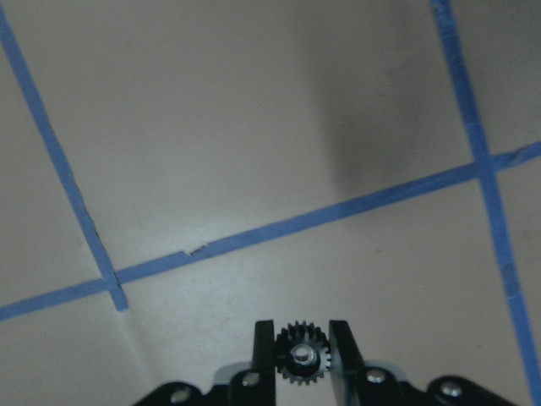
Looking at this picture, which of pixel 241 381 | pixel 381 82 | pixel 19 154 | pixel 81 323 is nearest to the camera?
pixel 241 381

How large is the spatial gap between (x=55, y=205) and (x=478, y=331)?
0.28m

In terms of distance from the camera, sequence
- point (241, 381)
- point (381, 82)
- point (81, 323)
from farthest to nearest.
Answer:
point (81, 323)
point (381, 82)
point (241, 381)

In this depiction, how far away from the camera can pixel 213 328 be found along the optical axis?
0.26 m

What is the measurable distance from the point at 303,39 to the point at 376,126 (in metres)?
0.07

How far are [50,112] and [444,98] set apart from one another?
0.772 feet

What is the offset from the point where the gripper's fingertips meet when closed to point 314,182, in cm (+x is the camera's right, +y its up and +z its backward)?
(1.3, 7.1, -7.9)

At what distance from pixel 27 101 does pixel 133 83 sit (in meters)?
0.07

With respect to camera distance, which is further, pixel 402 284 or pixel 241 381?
pixel 402 284

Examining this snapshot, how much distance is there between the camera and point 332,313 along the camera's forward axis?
0.838ft

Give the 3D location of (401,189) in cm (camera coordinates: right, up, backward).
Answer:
(7.6, 0.7, -23.6)

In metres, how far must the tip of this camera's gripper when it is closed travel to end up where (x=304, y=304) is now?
0.10

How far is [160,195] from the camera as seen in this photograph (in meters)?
0.25

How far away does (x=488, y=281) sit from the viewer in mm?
244

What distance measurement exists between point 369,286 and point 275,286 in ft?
0.20

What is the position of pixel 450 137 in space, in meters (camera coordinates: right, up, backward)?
(0.102, 0.037, -0.228)

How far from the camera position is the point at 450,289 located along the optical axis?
9.72 inches

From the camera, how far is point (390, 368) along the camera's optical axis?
0.26m

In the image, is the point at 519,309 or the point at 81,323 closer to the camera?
the point at 519,309

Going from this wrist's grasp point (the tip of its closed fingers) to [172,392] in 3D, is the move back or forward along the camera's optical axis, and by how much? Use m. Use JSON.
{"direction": "back", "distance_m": 0.057}

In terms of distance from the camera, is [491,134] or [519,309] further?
[519,309]

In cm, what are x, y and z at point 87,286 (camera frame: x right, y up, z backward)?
(-12.6, -5.8, -26.2)

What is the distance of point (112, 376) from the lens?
275 millimetres

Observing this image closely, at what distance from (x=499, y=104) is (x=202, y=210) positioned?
0.19 meters

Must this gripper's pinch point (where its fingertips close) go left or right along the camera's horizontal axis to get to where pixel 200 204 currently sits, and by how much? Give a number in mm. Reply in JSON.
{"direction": "left", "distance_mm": 58}

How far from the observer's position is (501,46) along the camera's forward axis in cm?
21.6

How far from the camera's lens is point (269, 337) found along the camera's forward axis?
141 mm
